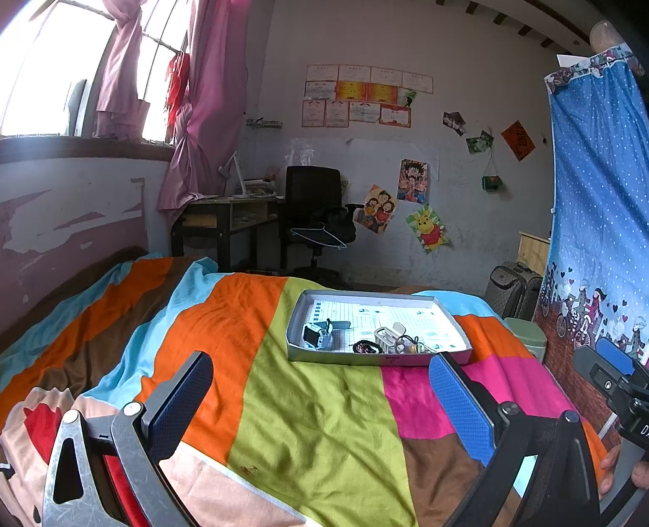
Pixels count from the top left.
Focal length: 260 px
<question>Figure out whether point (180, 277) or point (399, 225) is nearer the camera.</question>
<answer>Point (180, 277).</answer>
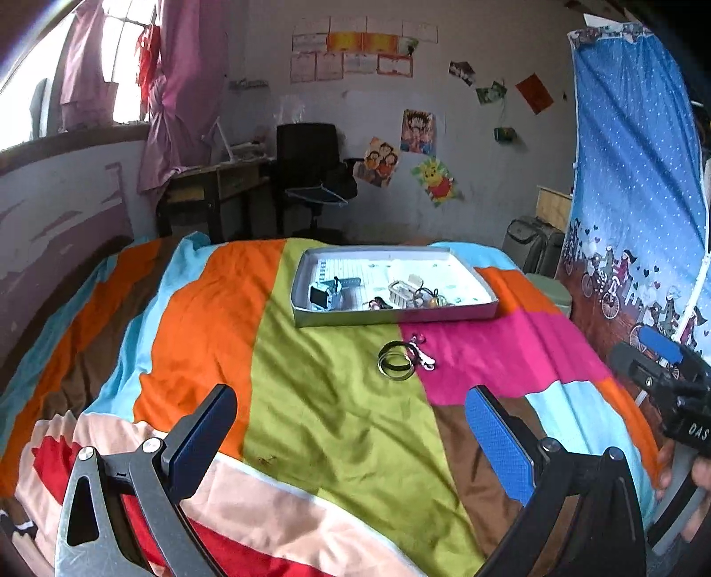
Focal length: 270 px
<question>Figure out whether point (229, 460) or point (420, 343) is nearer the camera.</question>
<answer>Point (229, 460).</answer>
